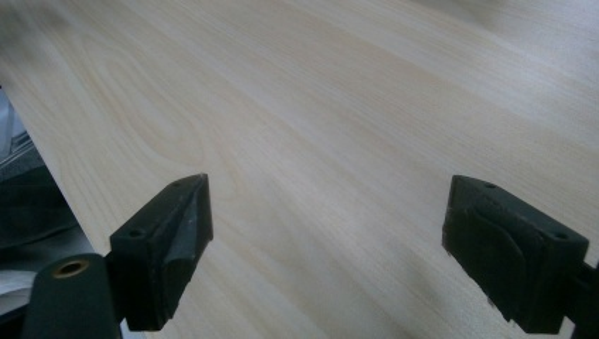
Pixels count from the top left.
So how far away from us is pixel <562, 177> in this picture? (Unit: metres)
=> 0.136 metres
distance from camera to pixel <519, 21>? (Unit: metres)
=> 0.190 metres
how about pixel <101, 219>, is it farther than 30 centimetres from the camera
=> no
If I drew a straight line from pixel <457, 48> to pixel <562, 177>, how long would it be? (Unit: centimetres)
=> 9.3 centimetres
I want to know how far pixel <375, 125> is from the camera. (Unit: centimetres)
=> 16.3 centimetres
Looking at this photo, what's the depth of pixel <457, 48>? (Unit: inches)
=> 7.3 inches
